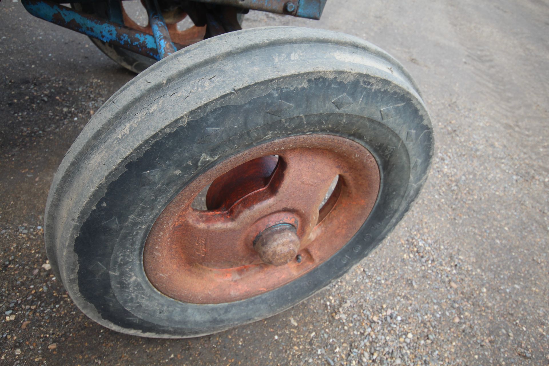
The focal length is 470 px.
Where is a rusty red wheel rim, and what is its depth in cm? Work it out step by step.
Pixel: (258, 212)
Opposite edges: (148, 277), (374, 161)
Span in the image = sqrt((374 - 148)^2 + (277 - 161)^2) = 254 px
Real span: about 47.6 cm
Distance = focal length * real span / span in the image = 470 * 47.6 / 254 = 88.1 cm
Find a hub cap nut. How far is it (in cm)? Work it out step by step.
Pixel: (277, 244)
Opposite edges: (257, 253), (297, 236)
Span in the image = sqrt((297 - 257)^2 + (253 - 236)^2) = 43 px
Real span: about 8.1 cm
Distance = focal length * real span / span in the image = 470 * 8.1 / 43 = 88.5 cm
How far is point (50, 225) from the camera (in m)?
0.723
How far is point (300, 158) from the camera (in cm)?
79.6
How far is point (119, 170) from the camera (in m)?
0.633
